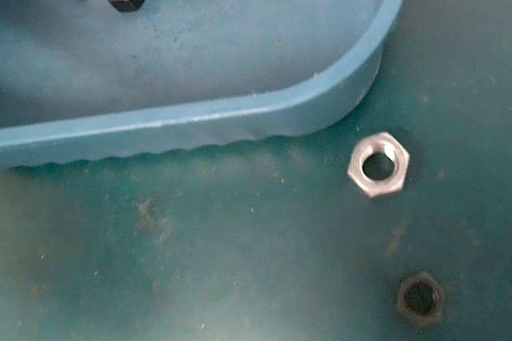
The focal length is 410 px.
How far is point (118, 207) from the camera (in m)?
0.20
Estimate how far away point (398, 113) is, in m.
0.19
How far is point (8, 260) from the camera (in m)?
0.20
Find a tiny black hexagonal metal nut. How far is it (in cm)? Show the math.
Location: (420, 300)
Endpoints: (396, 304), (442, 294)
Size in pixels = √((442 − 396)² + (304 − 294)²) = 47 px
Actual size ≈ 1.9 cm
Depth = focal length × actual size ÷ size in pixels = 410 × 1.9 ÷ 47 = 16.6 cm
